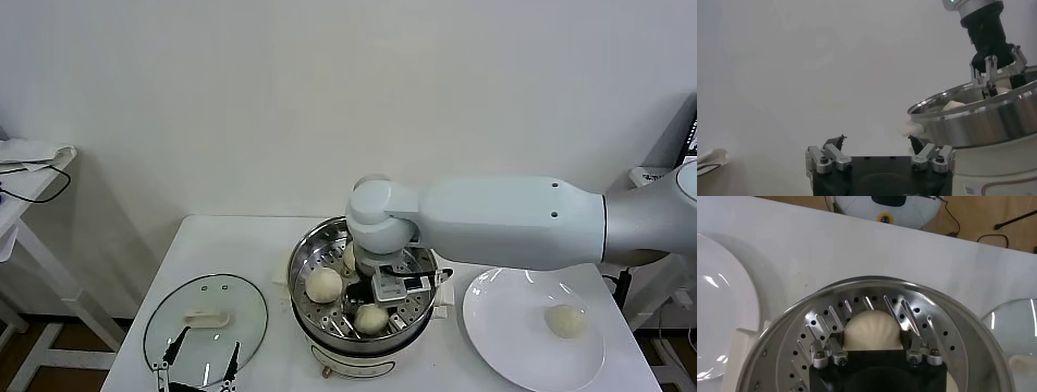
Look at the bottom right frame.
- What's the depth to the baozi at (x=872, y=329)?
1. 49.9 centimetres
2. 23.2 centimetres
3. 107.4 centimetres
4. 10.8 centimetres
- 2
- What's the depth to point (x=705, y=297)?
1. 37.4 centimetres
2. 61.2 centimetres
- 1
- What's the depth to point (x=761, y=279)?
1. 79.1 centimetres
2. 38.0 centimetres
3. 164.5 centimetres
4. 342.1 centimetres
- 2
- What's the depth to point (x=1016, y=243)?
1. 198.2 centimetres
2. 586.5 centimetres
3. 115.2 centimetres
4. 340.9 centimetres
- 3
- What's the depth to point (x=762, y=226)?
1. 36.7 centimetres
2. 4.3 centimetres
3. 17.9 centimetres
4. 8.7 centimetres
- 1
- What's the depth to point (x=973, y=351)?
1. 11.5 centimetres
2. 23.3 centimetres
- 2
